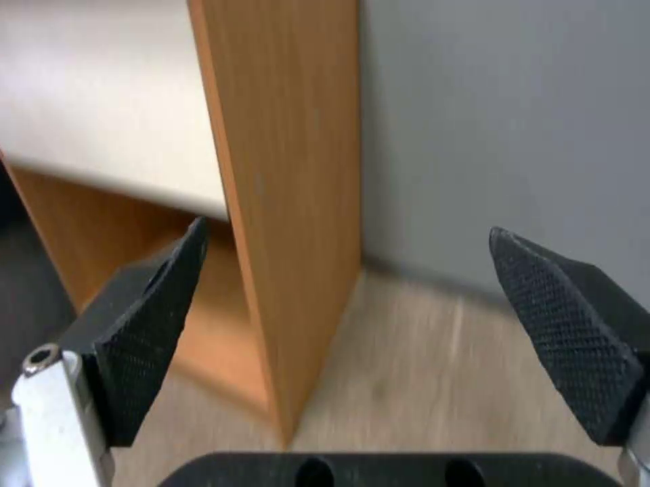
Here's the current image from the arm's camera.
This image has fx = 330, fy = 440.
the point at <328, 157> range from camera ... 40.7 centimeters
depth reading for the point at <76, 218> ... 49.4 centimeters
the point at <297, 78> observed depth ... 32.2 centimeters
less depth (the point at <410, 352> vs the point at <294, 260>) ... the point at <294, 260>
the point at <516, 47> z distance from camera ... 36.8 centimeters
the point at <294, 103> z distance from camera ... 32.2 centimeters
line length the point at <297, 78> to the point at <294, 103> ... 1.8 centimeters
